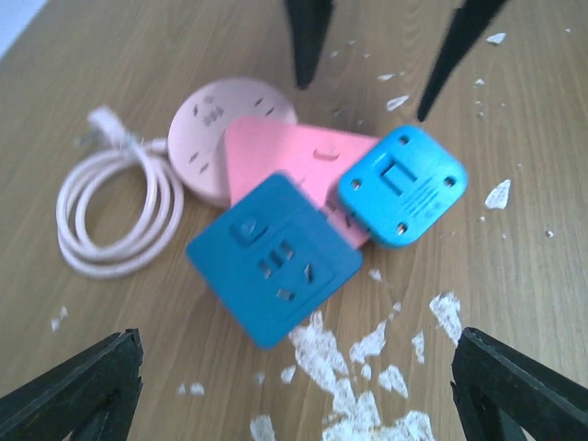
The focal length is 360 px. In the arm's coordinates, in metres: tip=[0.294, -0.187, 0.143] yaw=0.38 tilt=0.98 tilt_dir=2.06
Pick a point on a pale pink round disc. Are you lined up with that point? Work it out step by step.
Pale pink round disc: pixel (211, 124)
Spot straight below the gripper: (332, 396)
Gap right in the image ≈ -0.078 m
Gap up in the image ≈ 0.188 m
Image right, in the arm's axes = (cos(yaw), sin(yaw)) = (cos(0.38), sin(0.38)) = (0.929, 0.371)
Image up, in the arm's axes = (-sin(yaw), cos(yaw)) = (-0.371, 0.929)
Move = gap right * image right + gap up * image up = -0.078 * (0.929, 0.371) + 0.188 * (-0.371, 0.929) = (-0.142, 0.146) m
Goal = tip + move = (0.294, -0.187) + (-0.142, 0.146) = (0.152, -0.041) m
Distance to move = sqrt((-0.142)^2 + 0.146^2) = 0.204 m
Lined up (within 0.02 m)? 0.204 >= 0.02, so no
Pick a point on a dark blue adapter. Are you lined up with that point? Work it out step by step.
Dark blue adapter: pixel (274, 259)
Spot straight below the gripper: (332, 396)
Gap right in the image ≈ -0.016 m
Gap up in the image ≈ 0.048 m
Image right, in the arm's axes = (cos(yaw), sin(yaw)) = (cos(0.38), sin(0.38)) = (0.929, 0.371)
Image up, in the arm's axes = (-sin(yaw), cos(yaw)) = (-0.371, 0.929)
Move = gap right * image right + gap up * image up = -0.016 * (0.929, 0.371) + 0.048 * (-0.371, 0.929) = (-0.033, 0.039) m
Goal = tip + move = (0.294, -0.187) + (-0.033, 0.039) = (0.261, -0.148) m
Distance to move = sqrt((-0.033)^2 + 0.039^2) = 0.051 m
Lined up (within 0.02 m)? 0.051 >= 0.02, so no
